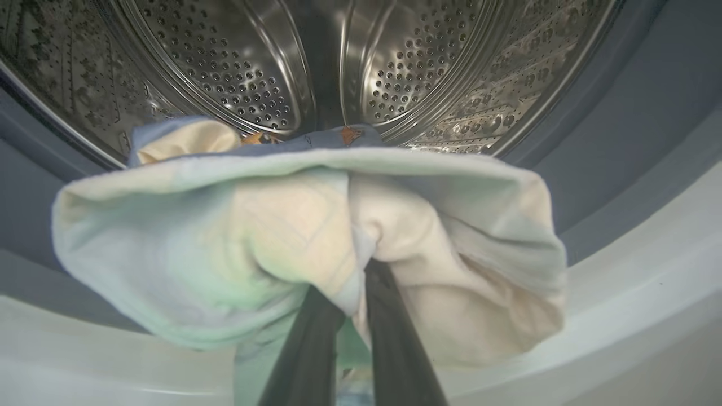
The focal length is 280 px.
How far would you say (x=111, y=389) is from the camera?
0.166 meters

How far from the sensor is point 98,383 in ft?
0.529

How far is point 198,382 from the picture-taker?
0.595 feet

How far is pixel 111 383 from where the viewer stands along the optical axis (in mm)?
165
